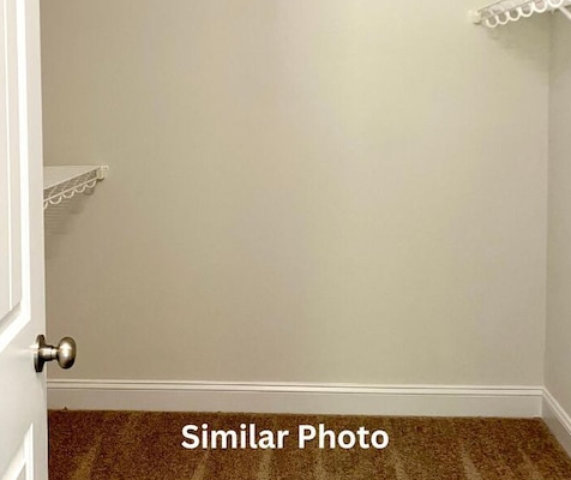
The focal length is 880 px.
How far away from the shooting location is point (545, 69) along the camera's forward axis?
2.82 meters

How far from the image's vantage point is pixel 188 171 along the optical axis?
2.91 metres

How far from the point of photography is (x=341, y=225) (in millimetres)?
2915

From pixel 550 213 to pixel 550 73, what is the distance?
17.5 inches

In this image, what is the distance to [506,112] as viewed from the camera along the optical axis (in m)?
2.84

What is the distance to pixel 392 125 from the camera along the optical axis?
2861 millimetres

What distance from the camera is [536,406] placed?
2955mm

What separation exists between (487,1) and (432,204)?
67 centimetres

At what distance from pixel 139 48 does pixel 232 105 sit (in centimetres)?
35

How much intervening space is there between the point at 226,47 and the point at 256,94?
180mm

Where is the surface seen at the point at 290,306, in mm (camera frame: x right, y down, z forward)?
(18, 224, 2962)

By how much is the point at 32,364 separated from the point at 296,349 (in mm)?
1840

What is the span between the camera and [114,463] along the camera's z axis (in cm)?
258

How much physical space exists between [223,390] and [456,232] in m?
0.95

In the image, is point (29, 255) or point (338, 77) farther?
point (338, 77)

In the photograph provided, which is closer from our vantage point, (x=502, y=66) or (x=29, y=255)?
(x=29, y=255)

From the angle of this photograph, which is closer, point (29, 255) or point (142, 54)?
point (29, 255)

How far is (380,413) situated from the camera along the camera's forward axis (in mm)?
2970

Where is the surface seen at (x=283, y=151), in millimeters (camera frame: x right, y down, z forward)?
(-6, -290, 2890)

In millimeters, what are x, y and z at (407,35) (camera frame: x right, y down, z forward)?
(391, -658, 2821)

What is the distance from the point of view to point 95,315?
2.99 m
